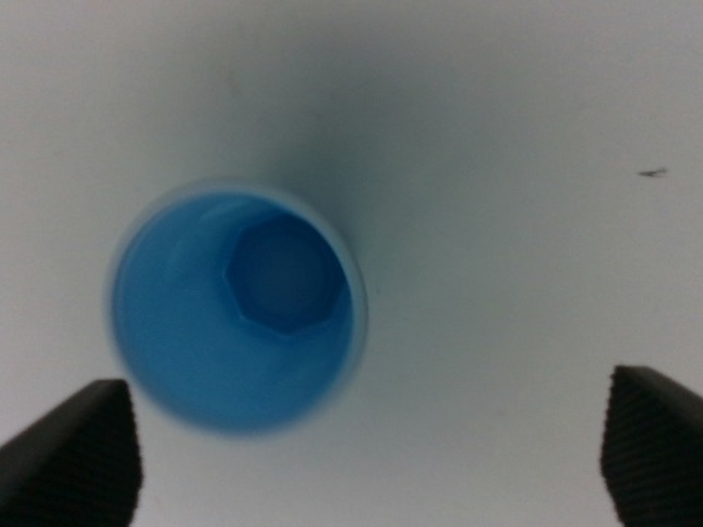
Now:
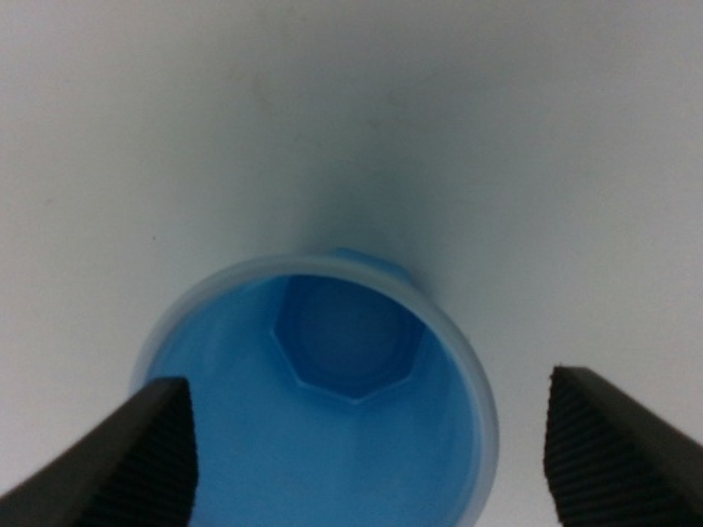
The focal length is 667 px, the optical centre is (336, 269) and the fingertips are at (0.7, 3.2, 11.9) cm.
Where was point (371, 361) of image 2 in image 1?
[301, 303]
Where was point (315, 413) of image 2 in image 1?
[251, 340]
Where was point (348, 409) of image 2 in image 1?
[276, 341]
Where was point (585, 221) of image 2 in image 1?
[470, 206]
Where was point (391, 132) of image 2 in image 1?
[331, 123]
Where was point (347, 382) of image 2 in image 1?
[279, 320]
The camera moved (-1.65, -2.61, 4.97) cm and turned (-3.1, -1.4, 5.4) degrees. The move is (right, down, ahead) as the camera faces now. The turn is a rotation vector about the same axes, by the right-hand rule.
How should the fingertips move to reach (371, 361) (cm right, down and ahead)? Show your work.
Match in image 1: (301, 303)
Lens distortion: small
Corrected for the turn = (301, 303) rotated by (3.1, 1.4, -5.4) degrees = (319, 269)
Parallax in y = 269 - 361 = -92 px
Pixels from centre = 269 - 269 = 0 px
Depth = (focal length × move down - pixels from centre × move ahead) / parallax = (667 × (-2.61) - 0 × 4.97) / (-92) = (-1740.87 - 0) / (-92) = -1740.87 / (-92) = 18.9 cm
Right of the camera = (x - centre x) × depth / focal length = (371 - 336) × 18.9 / 667 = 1.0 cm
Down from the camera = (y - centre y) × depth / focal length = (361 - 269) × 18.9 / 667 = 2.6 cm
Offset = (right, down, depth) - fingertips = (1.0, 2.6, 18.9) - (0.7, 3.2, 11.9) = (0.3, -0.6, 7.0) cm
Would the fingertips close on that exact spot? no
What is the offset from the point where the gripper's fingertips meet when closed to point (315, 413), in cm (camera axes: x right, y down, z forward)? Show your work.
Match in image 1: (251, 340)
Lens distortion: small
Corrected for the turn = (251, 340) rotated by (3.1, 1.4, -5.4) degrees = (273, 310)
Parallax in y = 310 - 413 = -103 px
Pixels from centre = 310 - 269 = 41 px
Depth = (focal length × move down - pixels from centre × move ahead) / parallax = (667 × (-2.61) - 41 × 4.97) / (-103) = (-1740.87 - 203.77) / (-103) = -1944.64 / (-103) = 18.9 cm
Right of the camera = (x - centre x) × depth / focal length = (315 - 336) × 18.9 / 667 = -0.6 cm
Down from the camera = (y - centre y) × depth / focal length = (413 - 269) × 18.9 / 667 = 4.1 cm
Offset = (right, down, depth) - fingertips = (-0.6, 4.1, 18.9) - (0.7, 3.2, 11.9) = (-1.3, 0.9, 7.0) cm
Would the fingertips close on that exact spot? no
